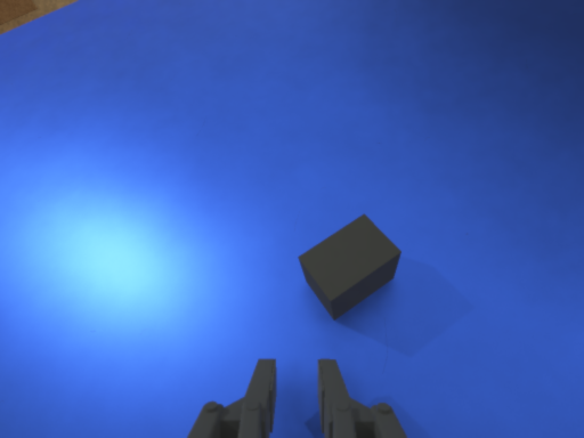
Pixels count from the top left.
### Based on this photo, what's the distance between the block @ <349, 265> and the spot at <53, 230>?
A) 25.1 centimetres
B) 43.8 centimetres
A) 25.1 centimetres

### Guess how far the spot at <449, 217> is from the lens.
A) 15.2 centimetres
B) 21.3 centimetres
B) 21.3 centimetres

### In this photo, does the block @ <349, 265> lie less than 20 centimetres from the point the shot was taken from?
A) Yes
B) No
A) Yes

